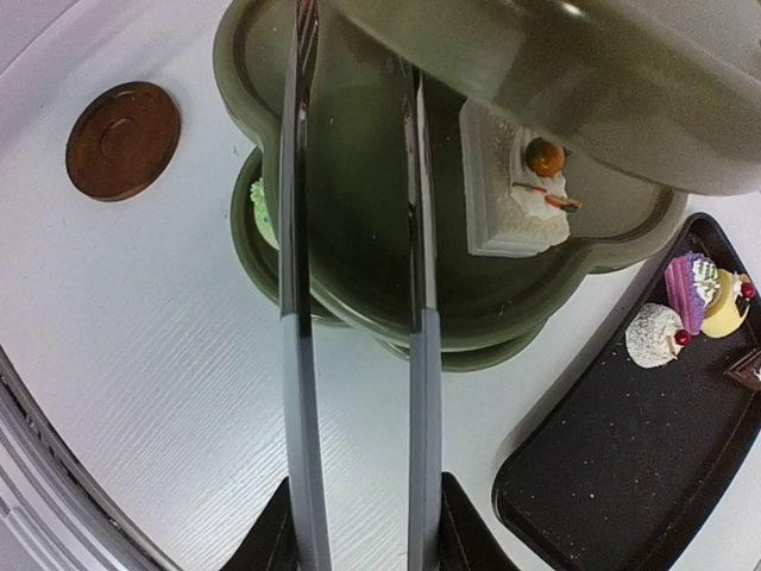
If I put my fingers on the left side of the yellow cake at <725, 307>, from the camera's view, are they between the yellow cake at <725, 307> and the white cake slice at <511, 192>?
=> Yes.
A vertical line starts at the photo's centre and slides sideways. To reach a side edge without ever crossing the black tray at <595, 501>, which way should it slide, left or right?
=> Left.
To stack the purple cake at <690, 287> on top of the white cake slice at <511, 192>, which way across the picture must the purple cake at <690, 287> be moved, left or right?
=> Left.
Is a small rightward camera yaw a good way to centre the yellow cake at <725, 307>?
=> Yes.
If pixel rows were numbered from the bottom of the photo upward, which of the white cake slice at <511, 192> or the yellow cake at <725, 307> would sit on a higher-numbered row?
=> The white cake slice.
